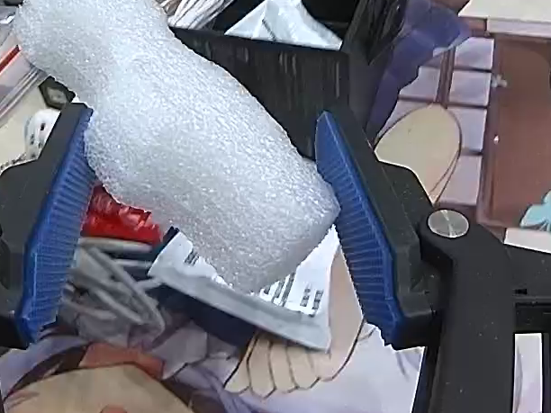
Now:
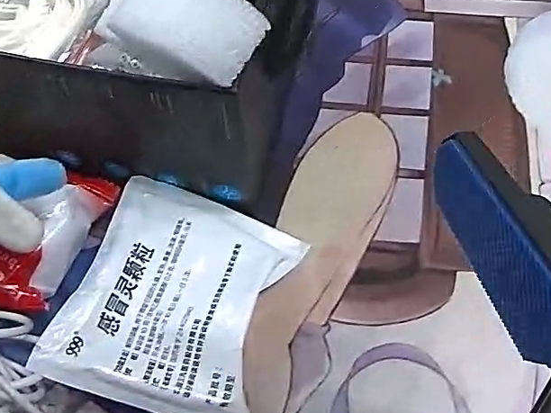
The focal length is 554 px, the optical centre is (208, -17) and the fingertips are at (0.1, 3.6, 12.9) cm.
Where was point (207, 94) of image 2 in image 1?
[327, 59]
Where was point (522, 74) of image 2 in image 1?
out of view
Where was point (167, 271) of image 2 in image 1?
[267, 212]
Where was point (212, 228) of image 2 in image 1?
[308, 181]
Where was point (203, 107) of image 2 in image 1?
[322, 71]
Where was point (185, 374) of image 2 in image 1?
[281, 289]
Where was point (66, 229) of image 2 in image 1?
[183, 180]
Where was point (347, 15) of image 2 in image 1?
[421, 32]
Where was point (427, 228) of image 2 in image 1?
[483, 193]
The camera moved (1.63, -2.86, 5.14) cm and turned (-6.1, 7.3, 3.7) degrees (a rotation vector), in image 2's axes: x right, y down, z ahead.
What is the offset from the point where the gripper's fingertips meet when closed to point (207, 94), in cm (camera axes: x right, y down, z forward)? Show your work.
In image 1: (327, 59)
Lens distortion: small
Without the rotation = (327, 59) rotated by (6.1, -7.3, -3.7) degrees = (257, -7)
Shift in y = -7 - 94 = -101 px
Pixels from centre = -7 - (-17) = 10 px
Depth = (focal length * move down - pixels from centre * move ahead) / shift = (554 * (-2.86) - 10 * 5.14) / (-101) = (-1584.44 - 51.4) / (-101) = -1635.84 / (-101) = 16.2 cm
Right of the camera = (x - centre x) * depth / focal length = (207 - 208) * 16.2 / 554 = 0.0 cm
Down from the camera = (y - centre y) * depth / focal length = (94 - (-17)) * 16.2 / 554 = 3.2 cm
Offset = (right, down, depth) - fingertips = (0.0, 3.2, 16.2) - (0.1, 3.6, 12.9) = (-0.1, -0.4, 3.3) cm
If I closed now, would that point be between the fingertips? no
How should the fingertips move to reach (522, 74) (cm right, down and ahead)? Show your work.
In image 1: out of view, so can't triangulate
Depth: about 22.6 cm
Right of the camera: about 14.7 cm
Down from the camera: about 4.2 cm
Offset = (right, down, depth) - fingertips = (14.7, 4.2, 22.6) - (0.1, 3.6, 12.9) = (14.6, 0.6, 9.7) cm
If I closed now, would that point be between the fingertips? no
